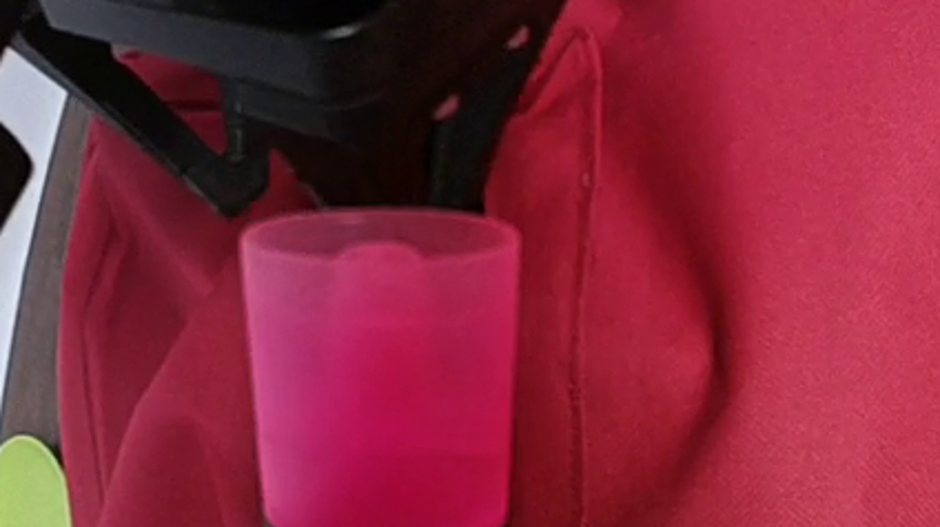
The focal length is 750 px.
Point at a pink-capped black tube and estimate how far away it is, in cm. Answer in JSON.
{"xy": [382, 308], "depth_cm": 6.7}
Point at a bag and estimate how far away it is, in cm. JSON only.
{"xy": [781, 176], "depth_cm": 13.5}
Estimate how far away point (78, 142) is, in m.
0.53
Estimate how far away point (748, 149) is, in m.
0.14
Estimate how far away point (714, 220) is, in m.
0.14
